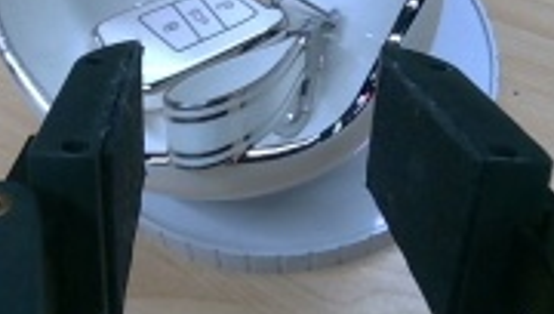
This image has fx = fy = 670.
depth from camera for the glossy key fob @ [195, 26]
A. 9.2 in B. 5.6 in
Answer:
A
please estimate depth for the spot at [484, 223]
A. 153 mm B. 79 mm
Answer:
B
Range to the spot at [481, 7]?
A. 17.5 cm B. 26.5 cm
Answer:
B
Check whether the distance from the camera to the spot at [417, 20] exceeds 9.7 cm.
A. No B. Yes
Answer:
B
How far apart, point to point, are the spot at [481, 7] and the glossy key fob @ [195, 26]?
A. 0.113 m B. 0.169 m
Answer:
A
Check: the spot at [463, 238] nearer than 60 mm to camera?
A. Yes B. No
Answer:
B
